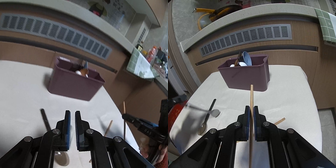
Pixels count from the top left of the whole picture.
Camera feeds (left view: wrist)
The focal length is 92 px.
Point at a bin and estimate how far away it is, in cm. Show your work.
Pixel: (76, 85)
Edges: (71, 97), (82, 65)
Apparent size = sqrt((82 - 71)^2 + (97 - 65)^2) = 34 px
Actual size: about 12.3 cm
Distance = focal length * actual size / apparent size = 92 * 12.3 / 34 = 33.3 cm
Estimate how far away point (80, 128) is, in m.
0.085
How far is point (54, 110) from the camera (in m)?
0.269
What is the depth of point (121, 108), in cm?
93.2
